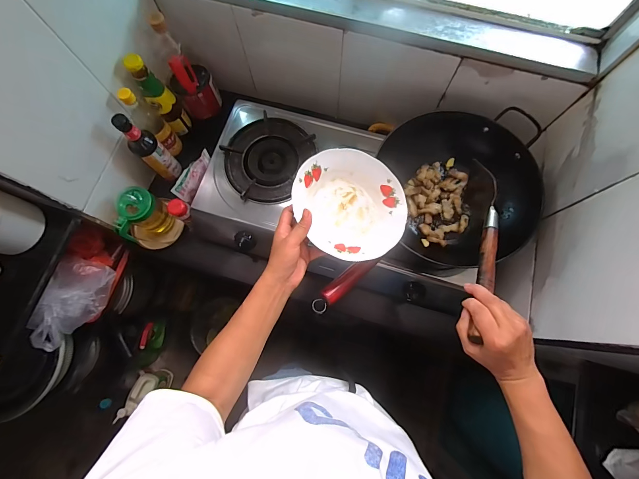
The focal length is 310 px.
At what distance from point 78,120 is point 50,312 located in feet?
1.54

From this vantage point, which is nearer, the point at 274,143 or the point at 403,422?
the point at 274,143

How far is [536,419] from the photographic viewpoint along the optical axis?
386 millimetres

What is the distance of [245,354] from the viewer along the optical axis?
0.45 m

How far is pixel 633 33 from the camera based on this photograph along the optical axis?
0.54 metres

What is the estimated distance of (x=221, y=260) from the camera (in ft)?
4.42

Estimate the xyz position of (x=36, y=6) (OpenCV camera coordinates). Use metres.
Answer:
(-0.466, -0.383, 0.515)

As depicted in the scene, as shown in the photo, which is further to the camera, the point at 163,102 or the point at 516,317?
the point at 163,102

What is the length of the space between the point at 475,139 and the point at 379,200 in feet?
1.07

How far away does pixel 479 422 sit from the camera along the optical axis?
115.1 cm

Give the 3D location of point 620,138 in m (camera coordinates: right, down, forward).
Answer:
(0.496, -0.166, 0.516)

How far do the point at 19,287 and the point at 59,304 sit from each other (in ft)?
0.34

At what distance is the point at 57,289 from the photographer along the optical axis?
0.77m

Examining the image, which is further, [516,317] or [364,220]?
[364,220]

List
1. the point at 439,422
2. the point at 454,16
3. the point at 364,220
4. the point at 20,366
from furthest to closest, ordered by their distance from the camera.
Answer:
the point at 439,422
the point at 20,366
the point at 454,16
the point at 364,220

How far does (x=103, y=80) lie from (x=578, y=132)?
3.248 ft

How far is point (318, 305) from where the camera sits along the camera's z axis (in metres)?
0.55

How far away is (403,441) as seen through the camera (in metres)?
0.40

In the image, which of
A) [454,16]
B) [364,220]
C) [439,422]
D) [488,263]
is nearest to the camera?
[488,263]

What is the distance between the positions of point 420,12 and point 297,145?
0.38m

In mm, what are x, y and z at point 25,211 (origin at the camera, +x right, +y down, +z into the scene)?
(-683, -66, 728)

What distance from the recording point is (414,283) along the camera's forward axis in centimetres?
74.2

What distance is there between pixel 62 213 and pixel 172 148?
0.30 m
